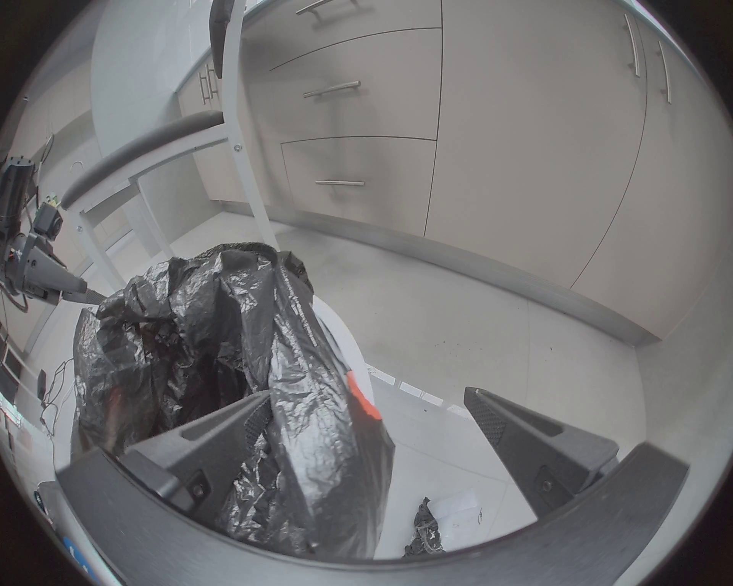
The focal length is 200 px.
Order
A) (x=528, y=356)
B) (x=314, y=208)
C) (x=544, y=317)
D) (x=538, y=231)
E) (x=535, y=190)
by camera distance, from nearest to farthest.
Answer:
(x=535, y=190), (x=538, y=231), (x=528, y=356), (x=544, y=317), (x=314, y=208)

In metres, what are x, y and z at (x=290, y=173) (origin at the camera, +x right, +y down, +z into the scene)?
(-0.239, -0.376, 0.539)

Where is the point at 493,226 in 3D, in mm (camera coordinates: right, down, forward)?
(269, -140, 362)

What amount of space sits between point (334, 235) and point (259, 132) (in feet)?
1.455

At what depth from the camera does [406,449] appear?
262 mm

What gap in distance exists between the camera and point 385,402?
319 mm

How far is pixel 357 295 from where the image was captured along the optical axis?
498 millimetres

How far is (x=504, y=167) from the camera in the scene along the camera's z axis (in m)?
0.278

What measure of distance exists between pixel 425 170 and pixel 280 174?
0.472m

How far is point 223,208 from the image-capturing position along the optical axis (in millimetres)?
1020

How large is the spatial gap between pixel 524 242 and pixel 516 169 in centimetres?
15.3

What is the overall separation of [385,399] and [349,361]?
0.926ft

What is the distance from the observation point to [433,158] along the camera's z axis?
33.7cm

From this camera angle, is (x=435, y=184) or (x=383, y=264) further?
(x=383, y=264)

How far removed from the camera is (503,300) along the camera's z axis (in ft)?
1.535

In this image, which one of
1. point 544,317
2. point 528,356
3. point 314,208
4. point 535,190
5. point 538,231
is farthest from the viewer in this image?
point 314,208

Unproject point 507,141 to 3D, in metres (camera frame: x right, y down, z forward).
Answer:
(0.247, -0.264, 0.244)

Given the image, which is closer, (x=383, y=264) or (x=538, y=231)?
(x=538, y=231)

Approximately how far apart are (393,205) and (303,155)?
300 millimetres

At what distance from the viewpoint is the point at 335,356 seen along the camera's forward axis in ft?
0.287

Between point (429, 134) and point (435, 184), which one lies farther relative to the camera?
point (435, 184)

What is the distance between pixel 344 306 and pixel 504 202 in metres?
0.417

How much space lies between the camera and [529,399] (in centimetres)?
29.0
